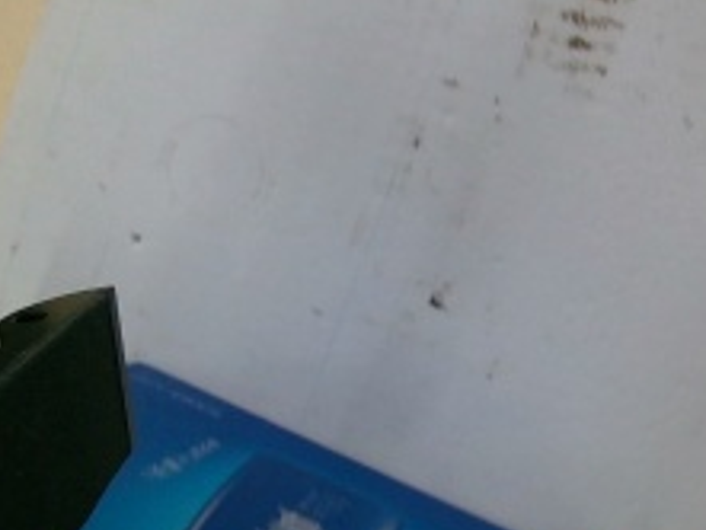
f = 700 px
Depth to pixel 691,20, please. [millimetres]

306 mm

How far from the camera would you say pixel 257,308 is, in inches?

13.6 in

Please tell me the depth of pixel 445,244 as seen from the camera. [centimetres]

32.6 cm

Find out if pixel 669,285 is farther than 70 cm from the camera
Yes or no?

no

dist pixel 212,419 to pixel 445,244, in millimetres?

134 mm

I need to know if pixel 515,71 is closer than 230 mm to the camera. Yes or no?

no

